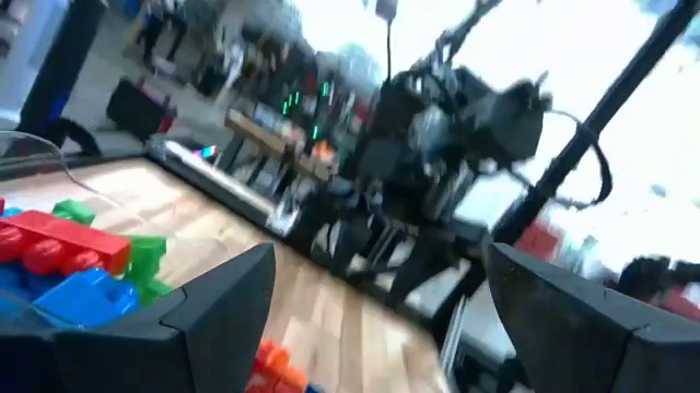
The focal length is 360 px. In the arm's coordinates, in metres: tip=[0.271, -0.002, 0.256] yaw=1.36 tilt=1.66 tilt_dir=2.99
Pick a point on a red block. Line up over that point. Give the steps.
Red block: pixel (57, 245)
Spot straight below the gripper: below the picture
Offset right in the picture ≈ -0.195 m
Offset up in the picture ≈ 0.185 m
Picture right, in the arm's axes = (cos(yaw), sin(yaw)) = (cos(1.36), sin(1.36)) = (0.209, 0.978)
Picture up, in the arm's axes = (-sin(yaw), cos(yaw)) = (-0.978, 0.209)
Move = offset right × picture right + offset up × picture up = -0.195 × (0.209, 0.978) + 0.185 × (-0.978, 0.209) = (-0.222, -0.152) m
Goal = tip + move = (0.271, -0.002) + (-0.222, -0.152) = (0.049, -0.154) m
Length of the move = √((-0.222)² + (-0.152)²) = 0.269 m
Lined up to begin with (within 0.02 m)? 0.269 ≥ 0.02, so no
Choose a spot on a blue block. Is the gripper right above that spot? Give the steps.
Blue block: pixel (91, 299)
Spot straight below the gripper: below the picture
Offset right in the picture ≈ -0.130 m
Offset up in the picture ≈ 0.137 m
Picture right, in the arm's axes = (cos(yaw), sin(yaw)) = (cos(1.36), sin(1.36)) = (0.209, 0.978)
Picture up, in the arm's axes = (-sin(yaw), cos(yaw)) = (-0.978, 0.209)
Move = offset right × picture right + offset up × picture up = -0.130 × (0.209, 0.978) + 0.137 × (-0.978, 0.209) = (-0.161, -0.099) m
Goal = tip + move = (0.271, -0.002) + (-0.161, -0.099) = (0.110, -0.101) m
Length of the move = √((-0.161)² + (-0.099)²) = 0.189 m
Lined up (within 0.02 m)? 0.189 ≥ 0.02, so no
